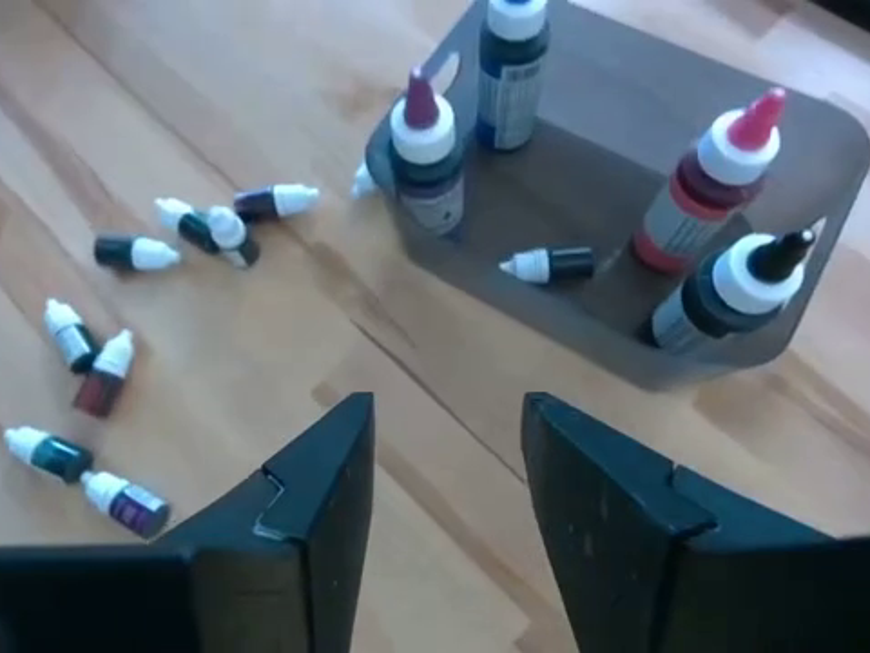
Query: What is the up/down distance the TCP must travel in the tool frame to align with the blue-capped bottle at (513, 35)?
Result: 8.7 centimeters up
Query: how far from the red-labelled bottle at (720, 173) are the gripper tips right now
Result: 19.7 centimeters
Query: Should the end effector go left or right so it's aligned with the blue-capped bottle at (513, 35)?
Result: right
Query: How far does the hand have to reach forward to get level with the blue-capped bottle at (513, 35)?
Result: 21.6 centimeters
